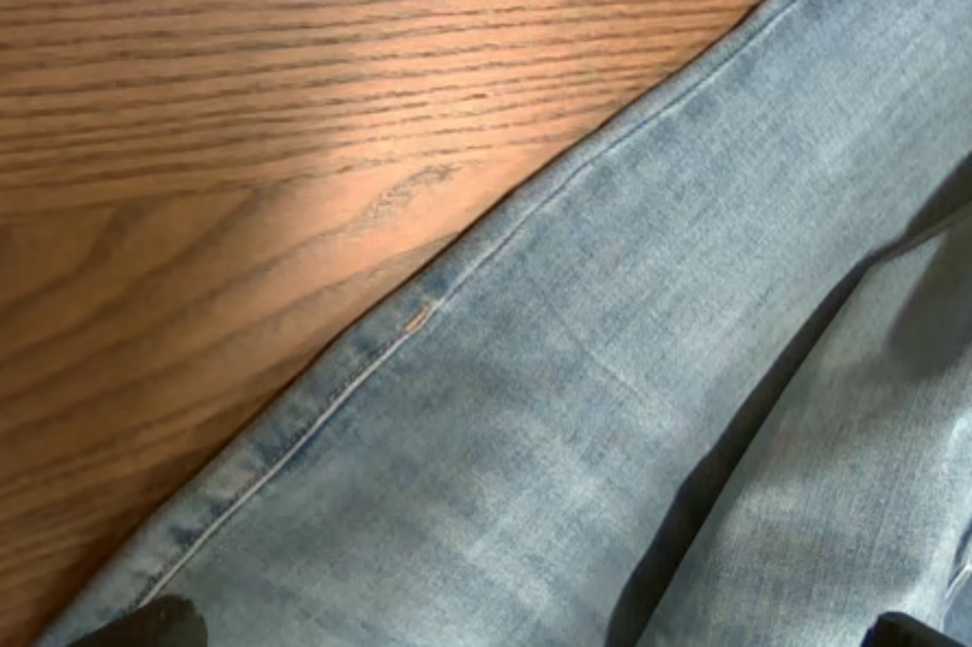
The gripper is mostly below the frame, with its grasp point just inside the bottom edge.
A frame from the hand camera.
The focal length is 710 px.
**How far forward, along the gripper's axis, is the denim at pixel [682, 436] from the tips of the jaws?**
15.0 cm

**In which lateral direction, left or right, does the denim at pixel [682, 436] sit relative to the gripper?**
right

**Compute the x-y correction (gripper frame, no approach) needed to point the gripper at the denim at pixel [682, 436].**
right 5.2 cm / down 5.6 cm

